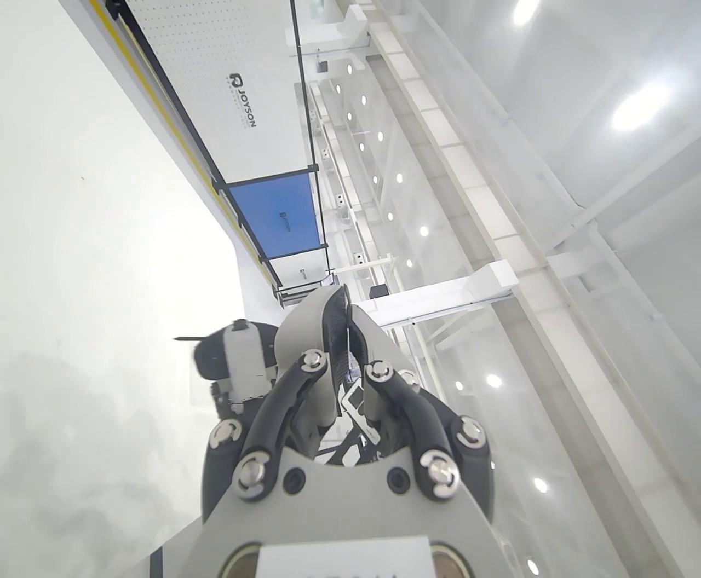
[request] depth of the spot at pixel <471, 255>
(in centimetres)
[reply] 354.8 centimetres.
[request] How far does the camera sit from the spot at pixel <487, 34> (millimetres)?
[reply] 2753 millimetres.
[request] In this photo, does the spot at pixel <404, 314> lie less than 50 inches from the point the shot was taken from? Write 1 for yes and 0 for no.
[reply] 0
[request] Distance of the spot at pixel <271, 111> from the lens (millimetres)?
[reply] 1901 millimetres.
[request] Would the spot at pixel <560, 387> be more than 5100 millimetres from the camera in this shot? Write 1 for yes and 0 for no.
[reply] 0
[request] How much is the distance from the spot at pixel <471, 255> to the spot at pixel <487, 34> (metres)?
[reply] 2.567 metres.
